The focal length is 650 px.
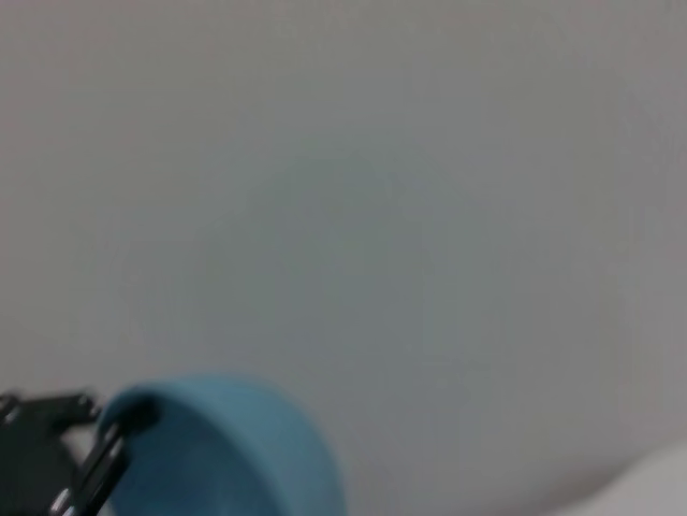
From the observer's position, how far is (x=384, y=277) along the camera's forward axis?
0.53m

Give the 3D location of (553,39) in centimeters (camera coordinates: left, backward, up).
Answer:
(-14.5, -46.9, 15.7)

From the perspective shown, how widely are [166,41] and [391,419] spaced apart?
14.24 inches

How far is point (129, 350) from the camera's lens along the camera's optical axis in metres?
0.59

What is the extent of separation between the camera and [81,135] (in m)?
0.55

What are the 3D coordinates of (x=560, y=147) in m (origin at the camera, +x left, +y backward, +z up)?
(-0.155, -0.484, 0.083)

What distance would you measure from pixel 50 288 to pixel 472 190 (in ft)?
1.26

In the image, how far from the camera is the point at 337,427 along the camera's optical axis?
1.863ft

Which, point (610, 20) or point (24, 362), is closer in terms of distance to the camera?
point (610, 20)

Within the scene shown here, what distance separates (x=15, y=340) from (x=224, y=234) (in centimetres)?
23.5

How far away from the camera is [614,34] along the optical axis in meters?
0.46

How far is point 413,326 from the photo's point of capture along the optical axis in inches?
21.03

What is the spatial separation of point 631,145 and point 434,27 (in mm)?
167

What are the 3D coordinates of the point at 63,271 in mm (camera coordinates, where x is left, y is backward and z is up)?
(256, -586, -11)

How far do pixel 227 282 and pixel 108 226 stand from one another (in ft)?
0.38

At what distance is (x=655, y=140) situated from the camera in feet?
1.55

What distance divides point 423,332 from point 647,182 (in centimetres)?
20.3

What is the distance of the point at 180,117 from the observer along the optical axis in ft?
1.75

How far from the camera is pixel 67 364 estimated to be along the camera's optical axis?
1.989 feet
